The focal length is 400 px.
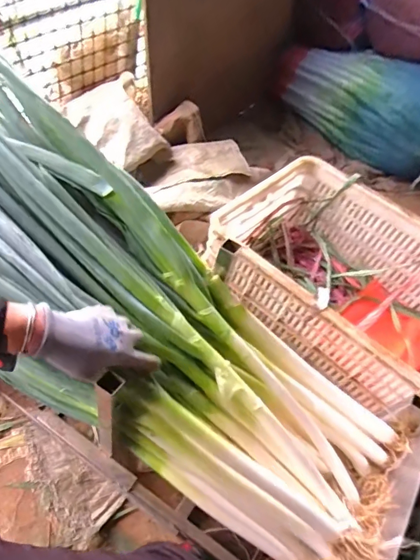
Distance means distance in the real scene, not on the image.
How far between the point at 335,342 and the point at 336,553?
1.193ft

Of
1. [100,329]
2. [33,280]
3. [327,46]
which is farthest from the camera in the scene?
[327,46]

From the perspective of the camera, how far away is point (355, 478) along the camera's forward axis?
1.950 ft

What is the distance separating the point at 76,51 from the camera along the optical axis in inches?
43.62

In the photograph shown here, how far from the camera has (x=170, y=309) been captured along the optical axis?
0.554 m

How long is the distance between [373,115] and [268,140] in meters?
0.325

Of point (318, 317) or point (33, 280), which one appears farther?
point (318, 317)

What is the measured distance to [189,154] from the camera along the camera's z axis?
1.238m

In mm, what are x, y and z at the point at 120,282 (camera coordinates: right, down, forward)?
(-128, 10, 550)

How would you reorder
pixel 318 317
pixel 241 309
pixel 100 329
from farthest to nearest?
pixel 318 317, pixel 241 309, pixel 100 329

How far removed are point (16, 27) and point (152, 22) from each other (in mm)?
341

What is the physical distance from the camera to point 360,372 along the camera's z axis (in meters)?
0.761

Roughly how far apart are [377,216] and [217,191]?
39.0 cm

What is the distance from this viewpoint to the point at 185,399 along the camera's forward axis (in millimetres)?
534

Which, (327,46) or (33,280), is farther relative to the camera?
(327,46)

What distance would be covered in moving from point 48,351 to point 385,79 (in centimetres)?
139.4

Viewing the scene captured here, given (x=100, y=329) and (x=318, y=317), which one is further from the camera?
(x=318, y=317)

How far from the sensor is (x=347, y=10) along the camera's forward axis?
1.464 m

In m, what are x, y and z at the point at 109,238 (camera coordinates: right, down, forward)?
(-0.153, -0.054, 0.594)

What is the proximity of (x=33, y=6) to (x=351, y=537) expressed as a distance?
123.1 cm

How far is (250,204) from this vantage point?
90.7 centimetres

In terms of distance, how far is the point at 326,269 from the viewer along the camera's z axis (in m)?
1.011

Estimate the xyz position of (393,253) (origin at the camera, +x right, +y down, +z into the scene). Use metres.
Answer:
(0.373, -0.035, 0.973)
